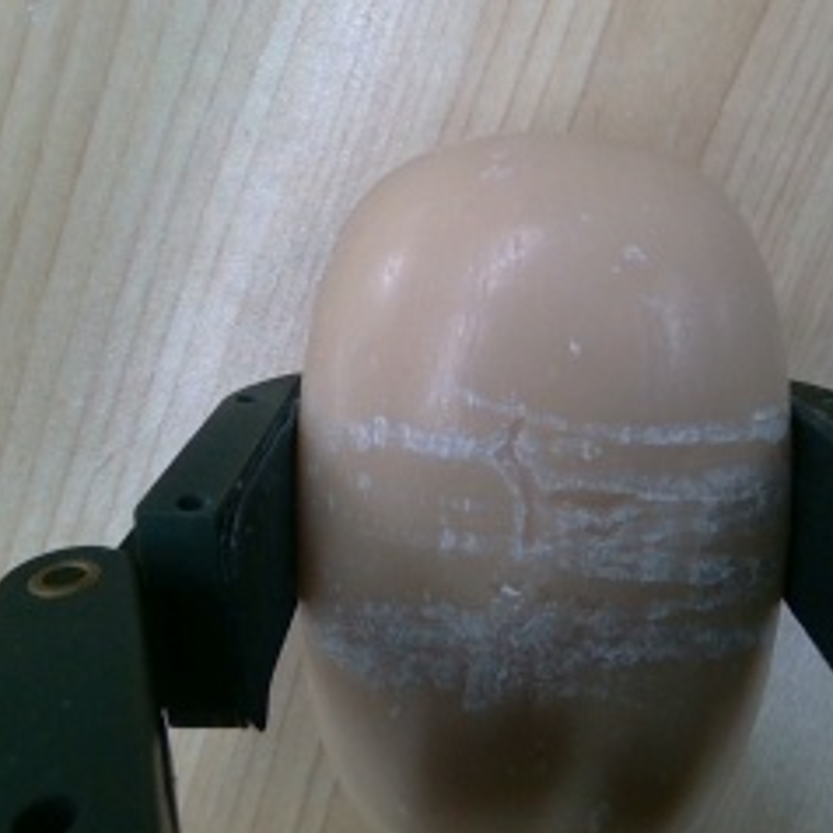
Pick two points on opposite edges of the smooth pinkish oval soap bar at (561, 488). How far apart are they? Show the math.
Physical size ≈ 5.1 cm
Edge pixels: (302, 488), (785, 488)
Apparent size = 785 − 302 = 483 px
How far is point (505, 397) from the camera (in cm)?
7.1
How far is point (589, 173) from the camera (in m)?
0.077
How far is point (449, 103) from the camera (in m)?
0.109
